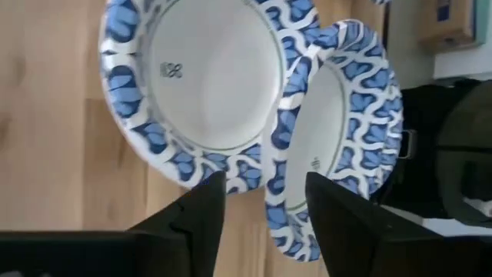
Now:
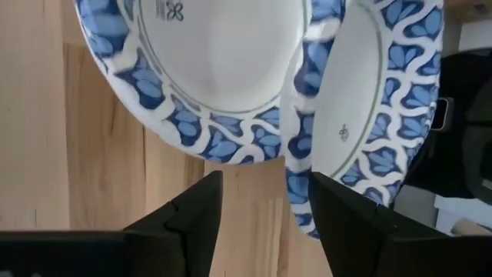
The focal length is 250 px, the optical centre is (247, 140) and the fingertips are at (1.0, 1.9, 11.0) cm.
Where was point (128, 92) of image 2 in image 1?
[141, 142]
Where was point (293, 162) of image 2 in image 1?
[271, 196]
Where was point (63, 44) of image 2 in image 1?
[84, 99]
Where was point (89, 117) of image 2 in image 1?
[101, 156]
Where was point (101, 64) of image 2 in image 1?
[120, 120]
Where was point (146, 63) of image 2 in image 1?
[154, 117]
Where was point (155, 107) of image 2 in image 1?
[160, 152]
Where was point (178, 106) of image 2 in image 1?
[178, 150]
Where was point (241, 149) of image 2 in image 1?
[228, 182]
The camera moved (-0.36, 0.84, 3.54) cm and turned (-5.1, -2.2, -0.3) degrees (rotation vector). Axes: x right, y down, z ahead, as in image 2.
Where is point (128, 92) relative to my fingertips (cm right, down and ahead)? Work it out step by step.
In image 1: (141, 142)
Lens distortion: small
With the camera's turn undone = (141, 142) rotated by (5.1, 2.2, 0.3) degrees = (152, 119)
Parallax in y = 119 - 92 = 27 px
Pixels from centre = 119 - 140 = -21 px
Depth = (focal length * move down - pixels from centre * move ahead) / parallax = (250 * 0.84 - (-21) * 3.54) / 27 = (210 - (-74.34)) / 27 = 284.34 / 27 = 10.5 cm
Right of the camera = (x - centre x) * depth / focal length = (128 - 247) * 10.5 / 250 = -5.0 cm
Down from the camera = (y - centre y) * depth / focal length = (92 - 140) * 10.5 / 250 = -2.0 cm
From the fingertips = (right, down, depth) - fingertips = (-5.0, -2.0, 10.5) - (1.0, 1.9, 11.0) = (-6.0, -3.9, -0.5) cm
Between the fingers? no
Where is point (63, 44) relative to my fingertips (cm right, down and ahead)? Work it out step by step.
In image 1: (84, 99)
Lens distortion: small
With the camera's turn undone = (84, 99) rotated by (5.1, 2.2, 0.3) degrees = (95, 76)
Parallax in x = 95 - 63 = 32 px
Pixels from centre = 95 - 247 = -152 px
Depth = (focal length * move right - pixels from centre * move ahead) / parallax = (250 * (-0.36) - (-152) * 3.54) / 32 = (-90 - (-538.08)) / 32 = 448.08 / 32 = 14.0 cm
Right of the camera ≈ -10.5 cm
Down from the camera ≈ -5.5 cm
From the fingertips = (right, down, depth) - fingertips = (-10.5, -5.5, 14.0) - (1.0, 1.9, 11.0) = (-11.5, -7.4, 3.0) cm
Between the fingers? no
